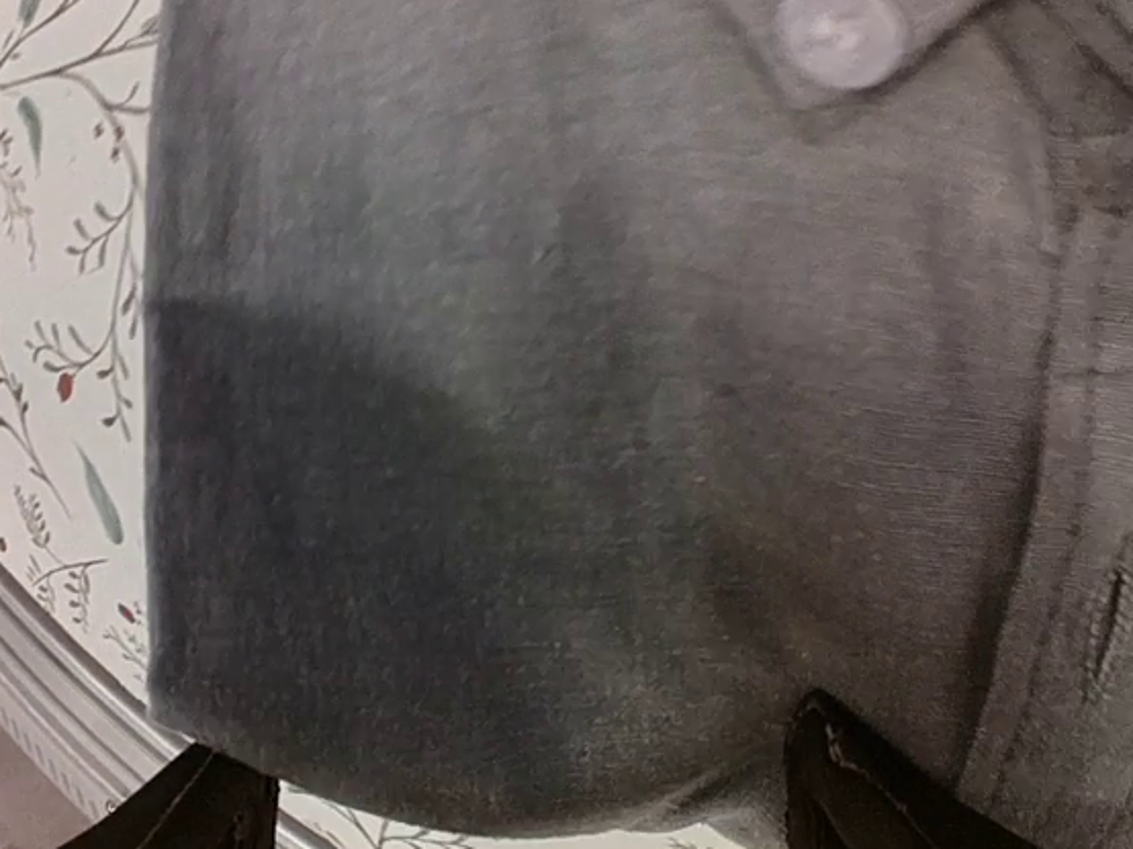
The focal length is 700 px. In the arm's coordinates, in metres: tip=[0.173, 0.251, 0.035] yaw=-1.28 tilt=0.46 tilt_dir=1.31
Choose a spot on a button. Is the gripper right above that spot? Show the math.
Button: pixel (841, 25)
Going straight down, the gripper lands at: (555, 703)
Gap right in the image: about 0.038 m
Gap up in the image: about 0.099 m
Image right, in the arm's axes = (cos(yaw), sin(yaw)) = (cos(-1.28), sin(-1.28)) = (0.287, -0.958)
Image up, in the arm's axes = (-sin(yaw), cos(yaw)) = (0.958, 0.287)
Move = gap right * image right + gap up * image up = 0.038 * (0.287, -0.958) + 0.099 * (0.958, 0.287) = (0.106, -0.008) m
New position = tip + move = (0.173, 0.251) + (0.106, -0.008) = (0.279, 0.243) m
Distance to move = sqrt(0.106^2 + (-0.008)^2) = 0.106 m
Lined up (within 0.02 m)? 0.106 >= 0.02, so no
